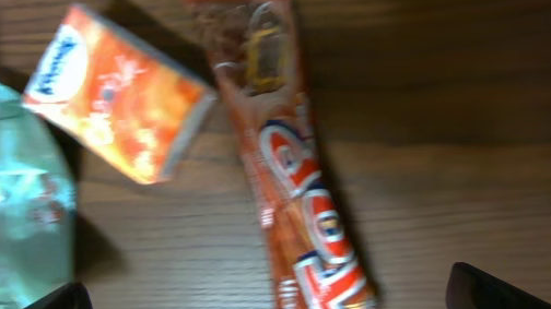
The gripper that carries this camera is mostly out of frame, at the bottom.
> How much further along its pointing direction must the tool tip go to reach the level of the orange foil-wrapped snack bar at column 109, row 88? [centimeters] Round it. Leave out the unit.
8
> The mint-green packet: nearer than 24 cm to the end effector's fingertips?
Yes
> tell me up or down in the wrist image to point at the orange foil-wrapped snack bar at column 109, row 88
up
